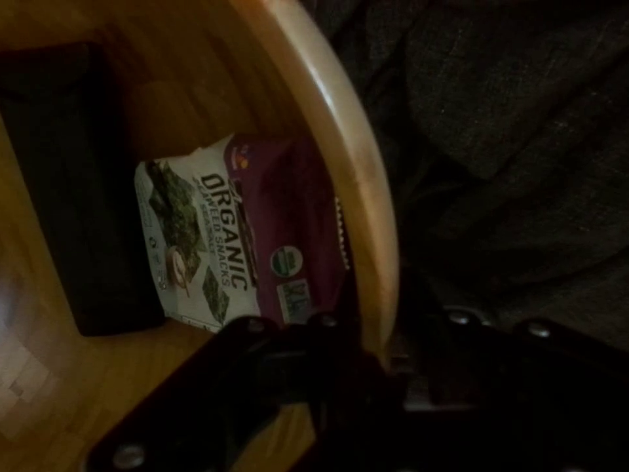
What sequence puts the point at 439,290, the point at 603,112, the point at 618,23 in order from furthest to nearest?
the point at 439,290
the point at 603,112
the point at 618,23

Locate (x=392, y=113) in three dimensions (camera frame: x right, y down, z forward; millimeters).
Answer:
(71, -112, 444)

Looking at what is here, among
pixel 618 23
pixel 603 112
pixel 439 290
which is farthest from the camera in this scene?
pixel 439 290

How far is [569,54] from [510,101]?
0.05 m

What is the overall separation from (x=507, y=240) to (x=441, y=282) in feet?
0.26

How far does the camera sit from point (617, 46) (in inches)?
14.11

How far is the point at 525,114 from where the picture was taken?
0.40 m

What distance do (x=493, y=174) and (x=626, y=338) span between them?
0.26 metres

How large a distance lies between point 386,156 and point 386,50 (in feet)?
0.33

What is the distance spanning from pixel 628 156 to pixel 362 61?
0.23 m

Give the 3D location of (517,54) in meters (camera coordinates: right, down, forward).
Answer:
(0.156, -0.140, 0.377)

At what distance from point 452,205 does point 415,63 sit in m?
0.15

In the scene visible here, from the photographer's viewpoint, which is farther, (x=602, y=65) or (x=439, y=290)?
(x=439, y=290)

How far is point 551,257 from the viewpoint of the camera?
46.3 cm

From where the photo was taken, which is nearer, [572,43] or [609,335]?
[572,43]

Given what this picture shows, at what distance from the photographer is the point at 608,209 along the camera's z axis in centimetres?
40.7

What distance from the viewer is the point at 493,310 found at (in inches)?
20.13

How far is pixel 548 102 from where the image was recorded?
0.40 m

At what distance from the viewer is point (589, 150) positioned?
1.308ft

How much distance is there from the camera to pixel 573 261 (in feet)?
1.50

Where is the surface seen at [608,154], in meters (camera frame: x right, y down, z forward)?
(0.232, -0.065, 0.391)

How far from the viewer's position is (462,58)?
0.39m

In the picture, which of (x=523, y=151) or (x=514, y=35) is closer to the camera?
(x=514, y=35)
